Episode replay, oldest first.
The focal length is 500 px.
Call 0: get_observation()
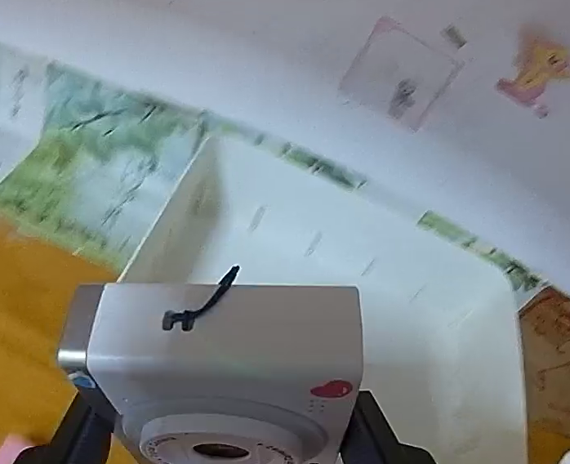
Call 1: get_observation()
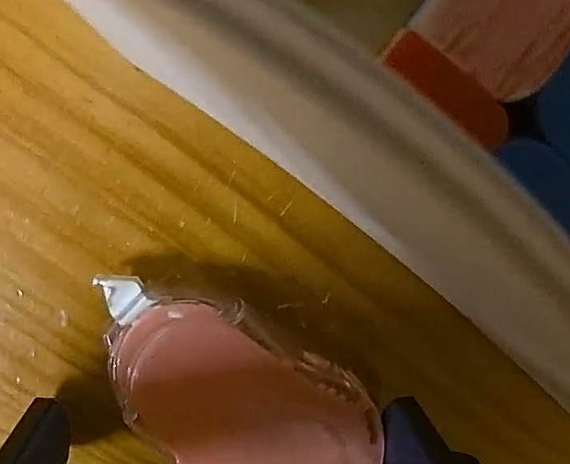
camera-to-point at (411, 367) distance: 12.0 cm
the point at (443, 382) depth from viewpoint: 12.2 cm
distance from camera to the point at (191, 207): 10.5 cm
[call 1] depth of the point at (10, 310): 9.7 cm
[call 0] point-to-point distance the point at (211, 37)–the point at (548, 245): 34.9 cm
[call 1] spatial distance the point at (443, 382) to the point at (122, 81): 10.6 cm
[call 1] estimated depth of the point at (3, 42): 9.2 cm
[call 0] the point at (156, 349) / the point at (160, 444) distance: 3.4 cm
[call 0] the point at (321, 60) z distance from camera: 37.1 cm
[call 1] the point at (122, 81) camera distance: 9.9 cm
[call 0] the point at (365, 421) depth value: 9.7 cm
